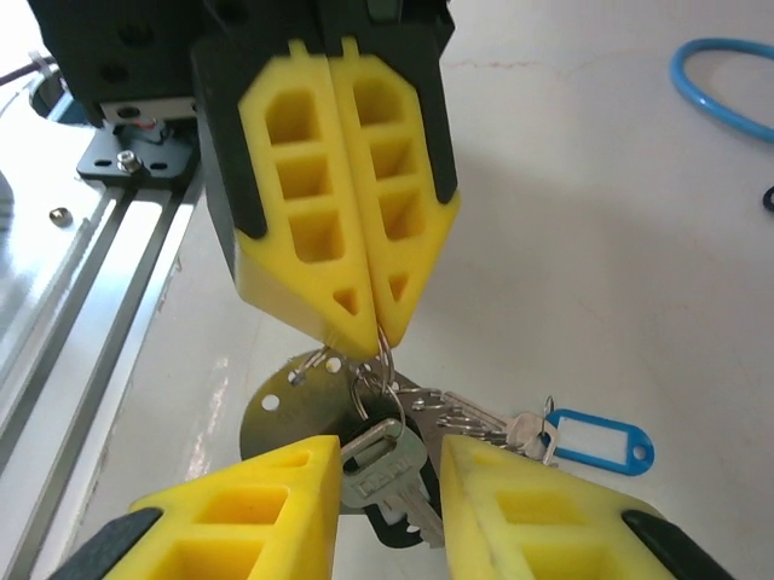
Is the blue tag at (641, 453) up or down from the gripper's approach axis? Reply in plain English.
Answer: In the tool frame, the vertical direction toward the blue tag at (641, 453) is down.
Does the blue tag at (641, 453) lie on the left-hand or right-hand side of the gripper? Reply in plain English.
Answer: In the photo, the blue tag at (641, 453) is found to the right of the gripper.
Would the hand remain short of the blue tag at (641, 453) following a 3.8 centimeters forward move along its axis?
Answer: Yes.
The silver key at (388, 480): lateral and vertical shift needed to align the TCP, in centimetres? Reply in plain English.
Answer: The gripper is lined up with the silver key at (388, 480) once it moves 0.0 centimeters left and 2.6 centimeters down.
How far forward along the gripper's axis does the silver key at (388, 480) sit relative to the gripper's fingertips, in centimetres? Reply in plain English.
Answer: The gripper's remaining advance to be level with the silver key at (388, 480) is 1.8 centimeters.
